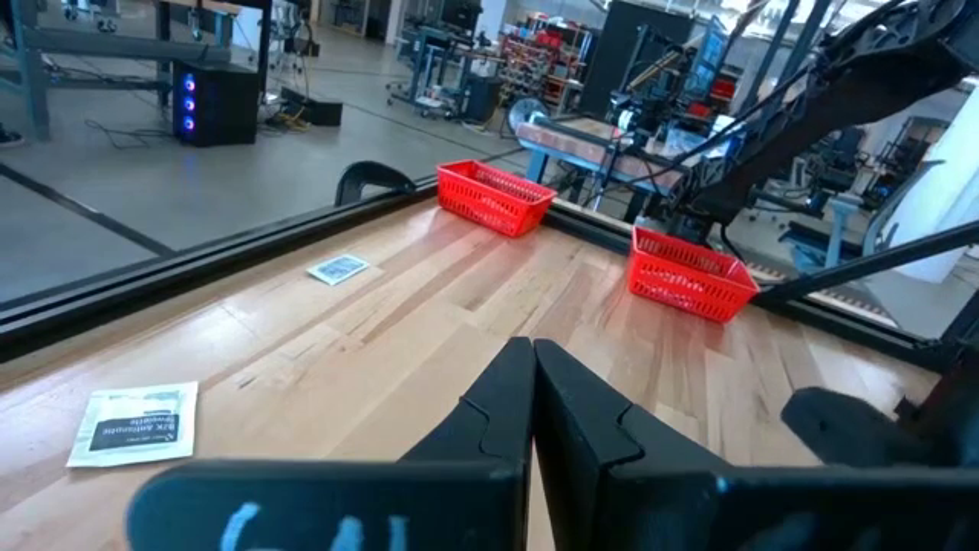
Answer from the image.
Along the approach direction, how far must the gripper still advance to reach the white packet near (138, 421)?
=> About 5.1 inches, forward only.
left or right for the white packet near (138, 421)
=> left
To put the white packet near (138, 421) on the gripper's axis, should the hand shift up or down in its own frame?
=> Shift down.
